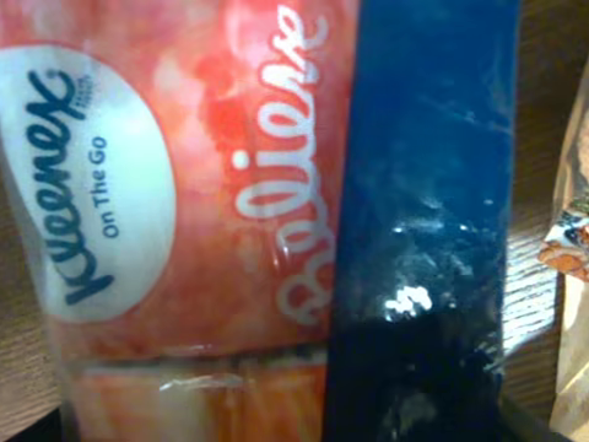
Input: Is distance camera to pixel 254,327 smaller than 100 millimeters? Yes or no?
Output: yes
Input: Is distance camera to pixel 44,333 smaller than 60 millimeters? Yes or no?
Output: no
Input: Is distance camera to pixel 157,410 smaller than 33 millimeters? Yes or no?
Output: no
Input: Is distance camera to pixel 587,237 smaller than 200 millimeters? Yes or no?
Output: yes
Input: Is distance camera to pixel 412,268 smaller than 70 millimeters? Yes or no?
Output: yes
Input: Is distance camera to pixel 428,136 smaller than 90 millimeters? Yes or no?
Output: yes
